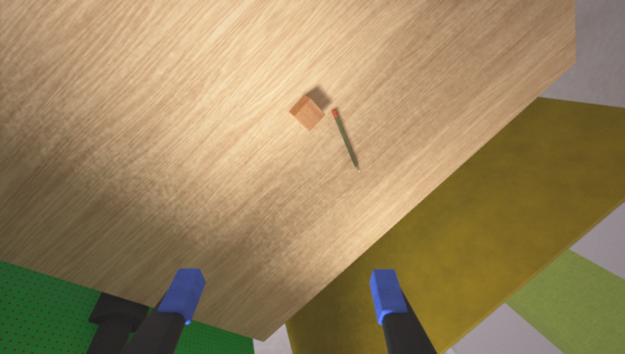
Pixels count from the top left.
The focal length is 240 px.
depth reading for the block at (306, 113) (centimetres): 35.9
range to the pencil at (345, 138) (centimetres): 43.2
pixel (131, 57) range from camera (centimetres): 29.2
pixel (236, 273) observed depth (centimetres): 49.4
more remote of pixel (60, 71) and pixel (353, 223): pixel (353, 223)
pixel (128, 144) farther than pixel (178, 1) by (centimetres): 4.6
